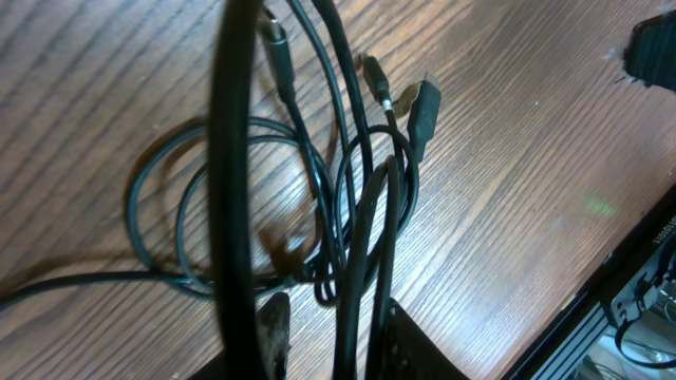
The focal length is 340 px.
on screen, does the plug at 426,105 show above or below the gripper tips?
The plug at 426,105 appears above the gripper tips in the picture.
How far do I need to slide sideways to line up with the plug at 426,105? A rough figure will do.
Something like 2 in right.
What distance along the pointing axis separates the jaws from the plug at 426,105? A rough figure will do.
Estimated 4 in.
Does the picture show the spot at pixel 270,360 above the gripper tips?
No.
